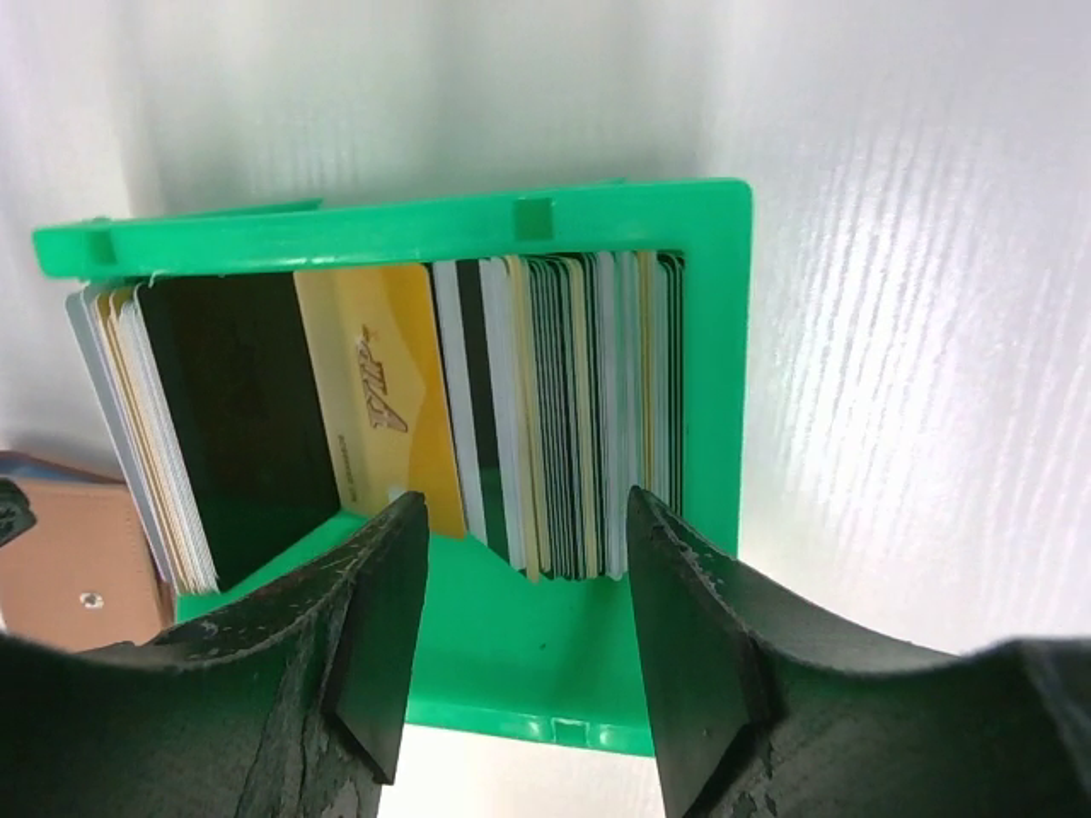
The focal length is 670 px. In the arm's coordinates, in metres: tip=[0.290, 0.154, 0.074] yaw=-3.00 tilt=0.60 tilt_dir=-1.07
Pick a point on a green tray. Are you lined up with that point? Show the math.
Green tray: pixel (520, 660)
Where the gripper would land if lowered vertically: (544, 478)
Gap right in the picture ≈ -0.002 m
Gap up in the picture ≈ -0.042 m
Picture right, in the arm's axes = (cos(yaw), sin(yaw)) = (cos(-3.00), sin(-3.00)) = (-0.990, -0.141)
Picture up, in the arm's axes = (-sin(yaw), cos(yaw)) = (0.141, -0.990)
Move = gap right * picture right + gap up * picture up = -0.002 * (-0.990, -0.141) + (-0.042) * (0.141, -0.990) = (-0.004, 0.042) m
New position = tip + move = (0.290, 0.154) + (-0.004, 0.042) = (0.286, 0.196) m
Length of the move = sqrt((-0.004)^2 + 0.042^2) = 0.042 m
Lined up (within 0.02 m)? 0.042 >= 0.02, so no
